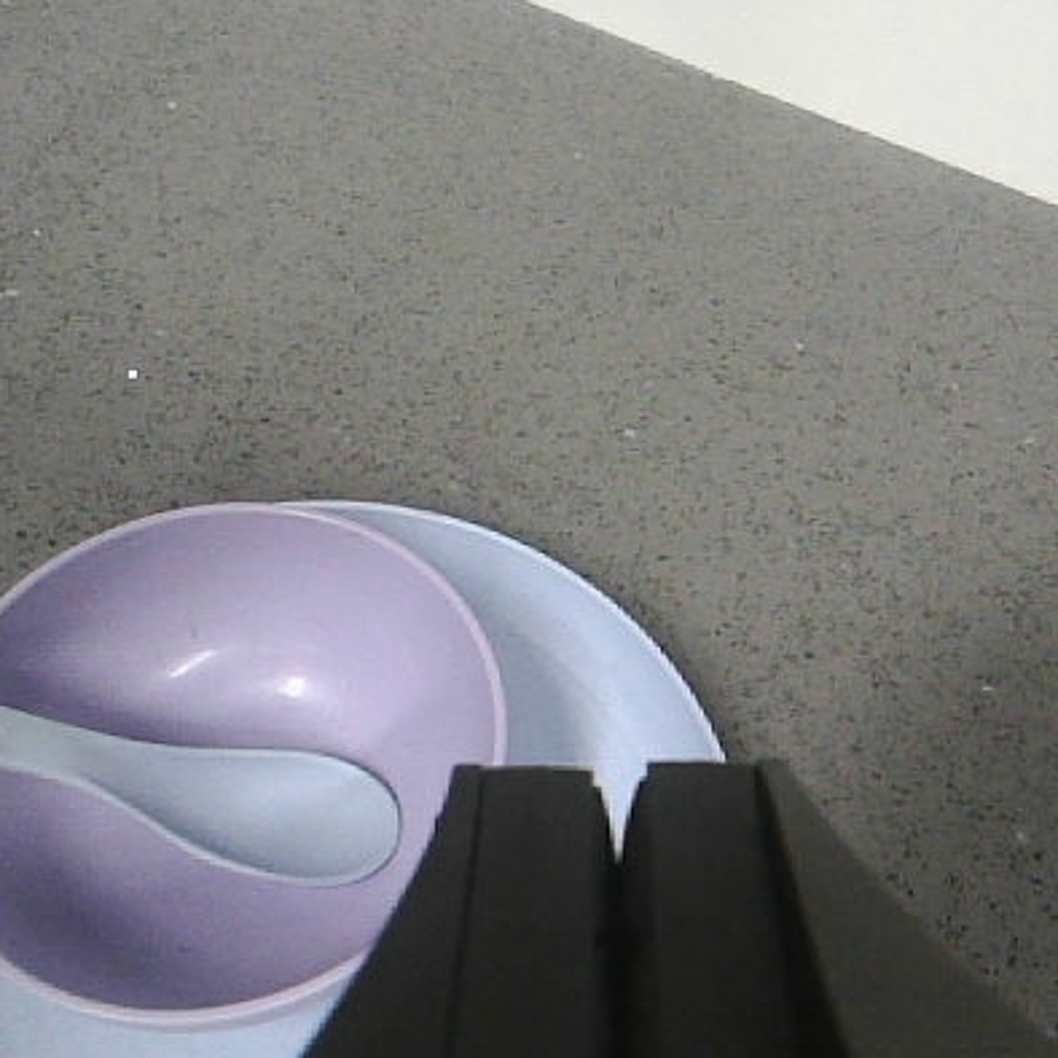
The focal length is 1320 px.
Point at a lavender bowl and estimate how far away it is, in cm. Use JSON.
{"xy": [208, 624], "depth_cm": 36.2}
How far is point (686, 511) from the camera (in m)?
0.449
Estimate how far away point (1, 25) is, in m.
0.561
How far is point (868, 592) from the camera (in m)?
0.439
